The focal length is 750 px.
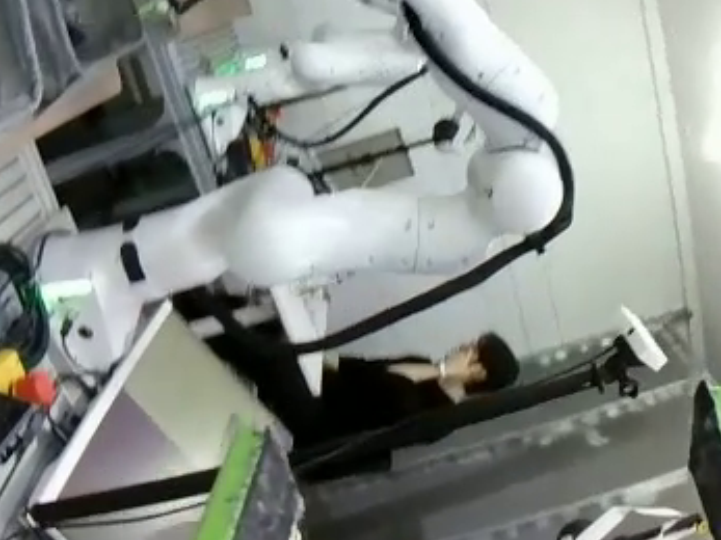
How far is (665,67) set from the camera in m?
3.545

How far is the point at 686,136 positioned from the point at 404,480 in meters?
2.393

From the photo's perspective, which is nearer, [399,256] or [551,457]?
[399,256]

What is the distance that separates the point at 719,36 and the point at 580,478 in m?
2.232

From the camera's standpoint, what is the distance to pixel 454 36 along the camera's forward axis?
0.837 meters

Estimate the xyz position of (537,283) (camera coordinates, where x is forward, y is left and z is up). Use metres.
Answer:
(4.168, -0.992, -0.081)

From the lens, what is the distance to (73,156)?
2.138m

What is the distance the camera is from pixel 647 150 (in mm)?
3800

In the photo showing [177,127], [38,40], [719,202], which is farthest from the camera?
[719,202]

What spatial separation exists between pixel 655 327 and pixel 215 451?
3.665 metres

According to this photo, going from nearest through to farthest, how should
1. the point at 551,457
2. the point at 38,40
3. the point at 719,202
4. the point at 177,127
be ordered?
the point at 38,40
the point at 177,127
the point at 719,202
the point at 551,457

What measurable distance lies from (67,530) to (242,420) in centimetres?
53.7

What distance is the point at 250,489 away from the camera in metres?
0.128

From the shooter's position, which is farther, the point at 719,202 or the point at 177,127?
the point at 719,202

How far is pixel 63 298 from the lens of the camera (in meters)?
0.971

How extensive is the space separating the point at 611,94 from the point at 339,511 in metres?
2.668

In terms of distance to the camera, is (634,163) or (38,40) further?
(634,163)

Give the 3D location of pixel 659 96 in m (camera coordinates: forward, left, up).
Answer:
(3.665, -1.562, 0.909)

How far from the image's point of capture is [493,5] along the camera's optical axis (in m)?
3.529

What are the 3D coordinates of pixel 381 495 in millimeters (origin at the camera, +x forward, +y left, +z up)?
(3993, -94, -1230)

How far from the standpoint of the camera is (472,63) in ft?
2.760

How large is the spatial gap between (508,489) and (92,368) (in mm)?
3074

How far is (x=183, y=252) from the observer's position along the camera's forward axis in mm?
989
